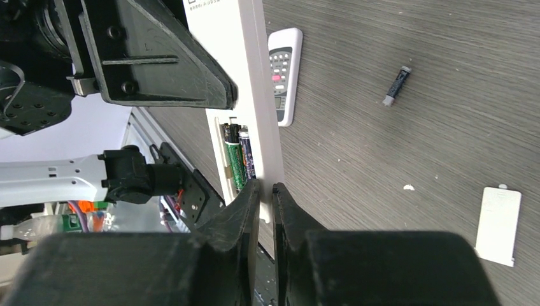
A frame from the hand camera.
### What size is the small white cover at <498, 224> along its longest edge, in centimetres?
around 6.6 centimetres

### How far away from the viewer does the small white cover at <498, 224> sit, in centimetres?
around 22.8 centimetres

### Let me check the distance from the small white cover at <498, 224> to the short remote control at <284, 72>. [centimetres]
around 28.2 centimetres

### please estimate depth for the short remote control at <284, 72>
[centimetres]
around 37.4 centimetres

